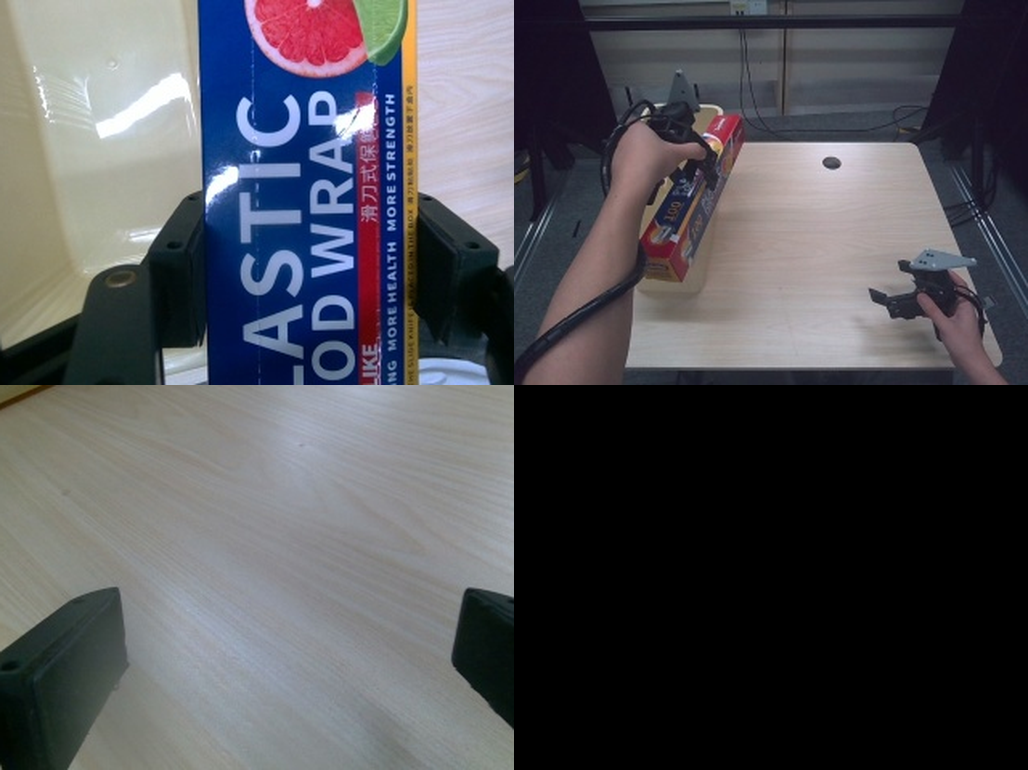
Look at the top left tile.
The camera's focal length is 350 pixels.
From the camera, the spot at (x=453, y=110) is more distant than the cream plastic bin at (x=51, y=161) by 6.4 cm.
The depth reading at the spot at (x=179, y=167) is 32.7 cm.
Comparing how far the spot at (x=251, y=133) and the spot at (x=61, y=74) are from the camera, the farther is the spot at (x=61, y=74).
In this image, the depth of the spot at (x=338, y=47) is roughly 8.0 cm.
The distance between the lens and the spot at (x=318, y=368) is 8.3 cm.
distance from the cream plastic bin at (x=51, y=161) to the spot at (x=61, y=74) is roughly 7.4 cm
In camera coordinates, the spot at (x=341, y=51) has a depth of 8.0 cm.
